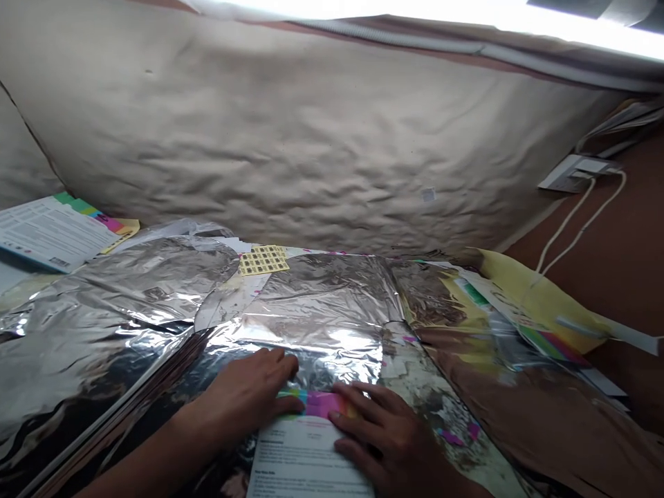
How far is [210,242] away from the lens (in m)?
0.56

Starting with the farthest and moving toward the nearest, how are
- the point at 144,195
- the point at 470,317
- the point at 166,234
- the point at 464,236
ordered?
the point at 464,236 → the point at 470,317 → the point at 166,234 → the point at 144,195

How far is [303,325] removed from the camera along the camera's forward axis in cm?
41.7

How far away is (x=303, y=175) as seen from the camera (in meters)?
0.48

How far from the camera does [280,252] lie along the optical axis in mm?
612

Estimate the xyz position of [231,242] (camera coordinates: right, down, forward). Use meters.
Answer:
(-0.286, -0.024, 0.582)

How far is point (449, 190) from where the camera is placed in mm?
552

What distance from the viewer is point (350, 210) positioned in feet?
1.84

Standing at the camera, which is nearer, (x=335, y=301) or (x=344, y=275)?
(x=335, y=301)

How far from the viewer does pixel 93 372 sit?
0.26 m

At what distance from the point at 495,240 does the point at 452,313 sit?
0.32m

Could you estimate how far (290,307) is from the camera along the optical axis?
0.45 metres

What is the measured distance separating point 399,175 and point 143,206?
636mm

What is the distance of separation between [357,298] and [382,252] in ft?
0.82

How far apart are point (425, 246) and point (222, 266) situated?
586 mm

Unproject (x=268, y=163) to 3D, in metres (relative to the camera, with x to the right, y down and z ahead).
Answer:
(-0.138, -0.243, 0.450)

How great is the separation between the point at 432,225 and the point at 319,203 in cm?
32.4

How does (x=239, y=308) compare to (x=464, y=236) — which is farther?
(x=464, y=236)

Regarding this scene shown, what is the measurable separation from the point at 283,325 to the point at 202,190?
0.45 metres

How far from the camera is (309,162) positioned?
18.13 inches

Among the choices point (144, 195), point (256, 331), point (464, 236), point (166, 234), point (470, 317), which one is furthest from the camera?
point (464, 236)

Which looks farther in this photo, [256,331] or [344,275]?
[344,275]

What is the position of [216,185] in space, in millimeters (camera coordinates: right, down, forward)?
(-271, -196, 474)
